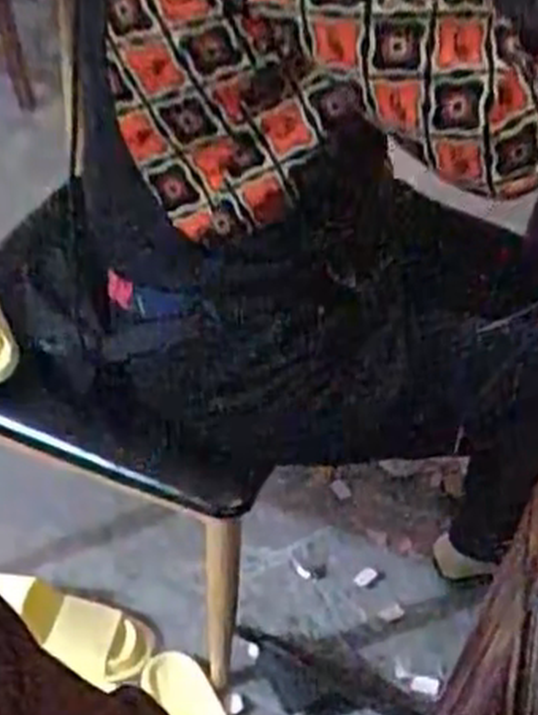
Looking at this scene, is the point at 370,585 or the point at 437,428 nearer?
the point at 437,428

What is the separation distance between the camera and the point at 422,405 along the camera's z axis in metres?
0.98

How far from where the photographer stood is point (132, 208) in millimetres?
866

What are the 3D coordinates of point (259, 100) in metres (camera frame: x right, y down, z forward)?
(-0.005, -0.209, 0.833)

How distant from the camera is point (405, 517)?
1487 millimetres

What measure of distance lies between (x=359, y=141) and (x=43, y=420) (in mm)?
423

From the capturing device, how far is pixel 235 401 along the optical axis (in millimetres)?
967

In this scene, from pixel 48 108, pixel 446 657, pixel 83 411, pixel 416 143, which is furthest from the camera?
pixel 48 108

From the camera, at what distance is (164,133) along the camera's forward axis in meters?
0.81

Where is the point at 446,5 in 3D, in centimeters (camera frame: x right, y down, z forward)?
(12.7, -24.5, 70.5)

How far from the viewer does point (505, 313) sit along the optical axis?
2.993 ft

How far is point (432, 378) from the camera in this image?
3.126ft

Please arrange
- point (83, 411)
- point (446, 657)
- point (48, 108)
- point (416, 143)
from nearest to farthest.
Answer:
1. point (416, 143)
2. point (83, 411)
3. point (446, 657)
4. point (48, 108)

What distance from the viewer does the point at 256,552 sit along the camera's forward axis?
137.8 cm

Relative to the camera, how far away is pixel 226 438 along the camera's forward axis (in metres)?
0.98

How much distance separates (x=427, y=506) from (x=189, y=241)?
774 millimetres

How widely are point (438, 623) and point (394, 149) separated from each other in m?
0.77

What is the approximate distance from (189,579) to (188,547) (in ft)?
0.14

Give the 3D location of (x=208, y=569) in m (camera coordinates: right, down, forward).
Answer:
(-0.084, 0.292, 1.291)

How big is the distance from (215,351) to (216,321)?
3.3 cm

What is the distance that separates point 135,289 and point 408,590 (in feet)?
2.15

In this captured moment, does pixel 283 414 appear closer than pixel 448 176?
No

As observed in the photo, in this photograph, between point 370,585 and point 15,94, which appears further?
point 15,94
